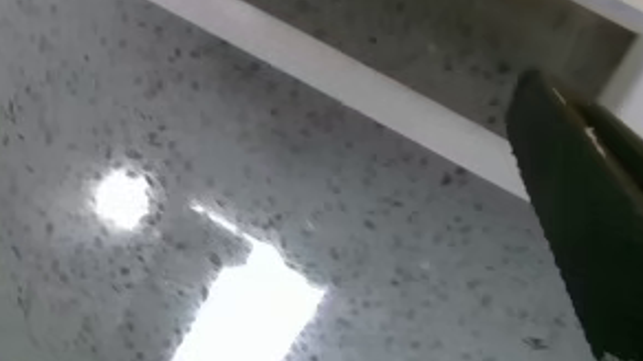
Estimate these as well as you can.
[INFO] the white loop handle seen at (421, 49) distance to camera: 23 centimeters
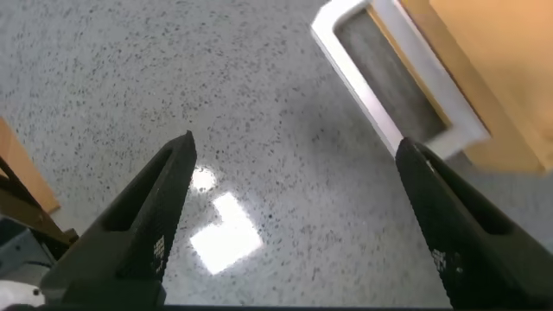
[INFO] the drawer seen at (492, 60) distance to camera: 17 centimeters
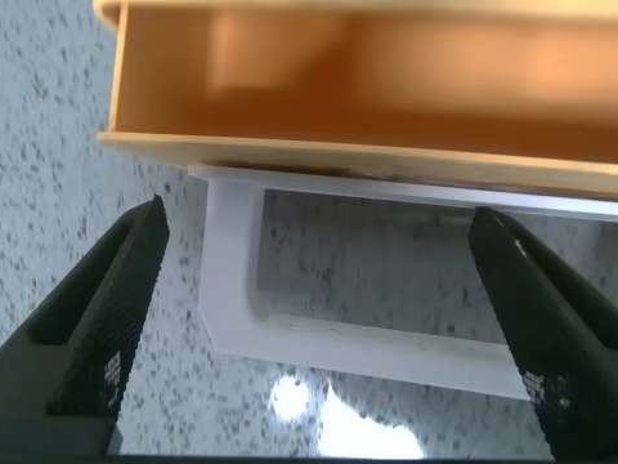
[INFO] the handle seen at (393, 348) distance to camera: 13 centimeters
